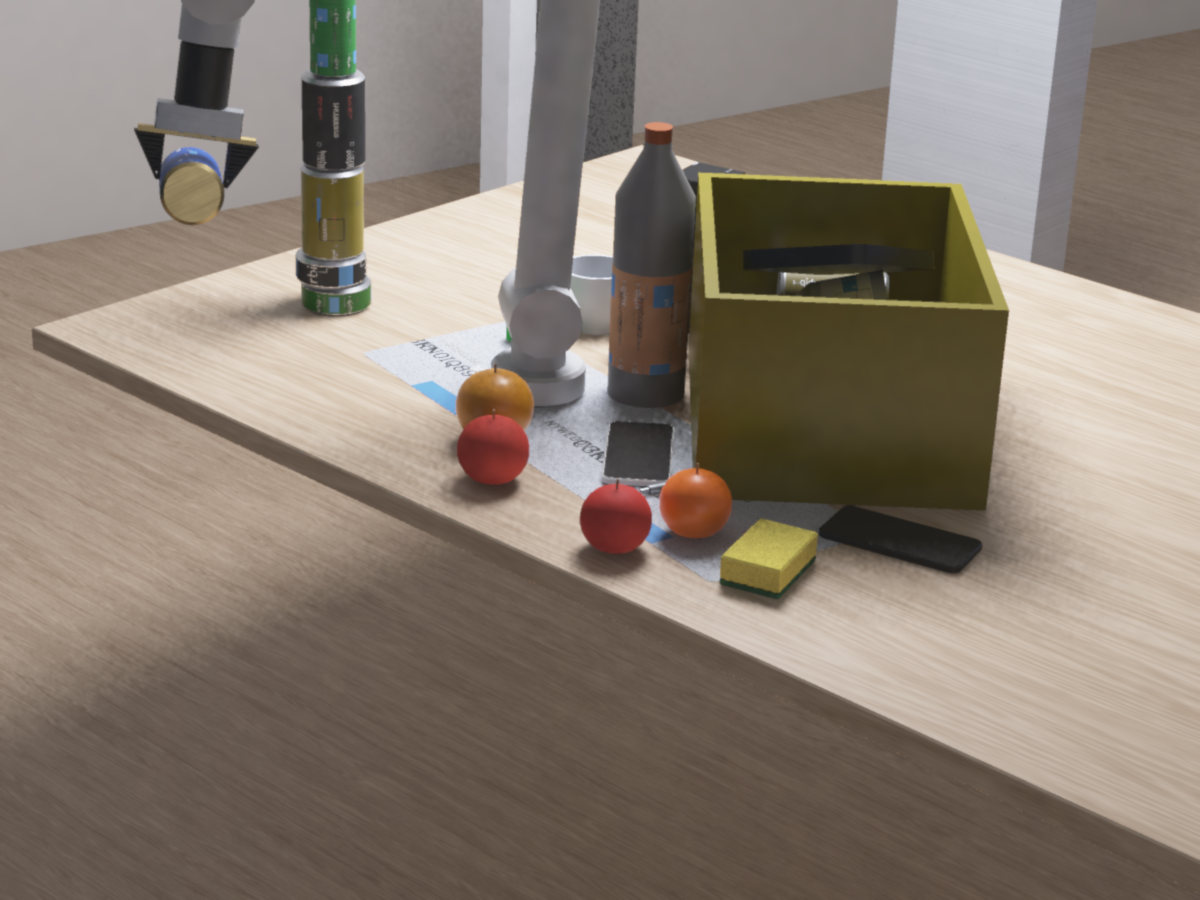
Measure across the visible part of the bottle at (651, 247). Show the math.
True span ≈ 31.9 cm
Edge pixels: (643, 407), (659, 123)
Apparent span = √((659 − 643)² + (407 − 123)²) = 284 px
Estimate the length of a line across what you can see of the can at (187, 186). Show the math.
True span ≈ 6.5 cm
Edge pixels: (159, 186), (223, 186)
Apparent span = 223 − 159 = 64 px
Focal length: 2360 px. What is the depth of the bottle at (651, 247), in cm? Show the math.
Distance from the camera = focal length × true span / apparent span = 2360 × 31.9 / 284 = 265.1 cm
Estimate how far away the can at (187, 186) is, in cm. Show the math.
Distance from the camera = focal length × true span / apparent span = 2360 × 6.5 / 64 = 239.7 cm
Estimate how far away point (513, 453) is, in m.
2.402
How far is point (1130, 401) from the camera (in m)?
2.700
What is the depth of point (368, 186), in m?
5.194
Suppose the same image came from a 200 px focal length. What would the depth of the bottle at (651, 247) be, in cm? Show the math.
Distance from the camera = focal length × true span / apparent span = 200 × 31.9 / 284 = 22.5 cm
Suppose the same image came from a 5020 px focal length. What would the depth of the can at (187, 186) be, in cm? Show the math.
Distance from the camera = focal length × true span / apparent span = 5020 × 6.5 / 64 = 509.8 cm
